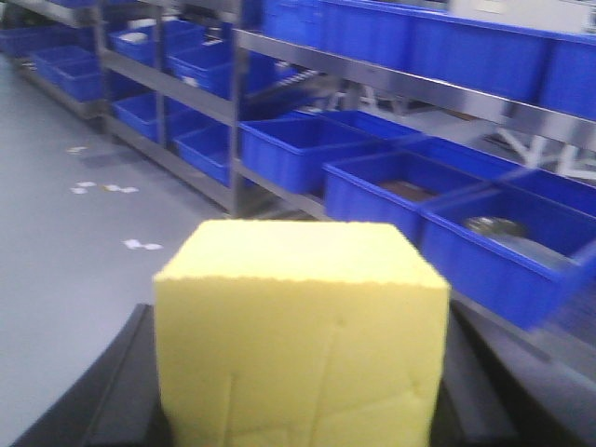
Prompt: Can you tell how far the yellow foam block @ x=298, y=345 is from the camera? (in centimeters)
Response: 8.2

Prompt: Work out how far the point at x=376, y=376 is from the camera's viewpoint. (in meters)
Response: 0.085

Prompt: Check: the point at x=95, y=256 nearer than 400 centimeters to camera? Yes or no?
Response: Yes

